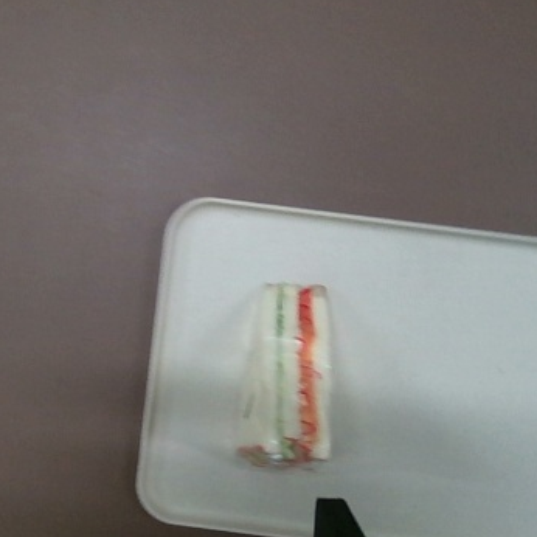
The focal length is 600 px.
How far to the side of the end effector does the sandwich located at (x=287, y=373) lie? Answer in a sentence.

The side-to-side move that centers the gripper on the sandwich located at (x=287, y=373) is 0.088 m right.

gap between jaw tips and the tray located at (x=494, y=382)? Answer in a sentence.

The tray located at (x=494, y=382) sits 0.402 m from the gripper's fingertips.

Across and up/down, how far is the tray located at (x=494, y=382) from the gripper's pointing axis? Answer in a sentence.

To line the gripper up with the tray located at (x=494, y=382) in its own frame, it should move 0.257 m right and 0.055 m down.

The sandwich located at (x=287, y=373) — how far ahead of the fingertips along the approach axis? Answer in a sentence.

Looking down the gripper's axis, the fingertips are behind the sandwich located at (x=287, y=373) by 0.281 m.

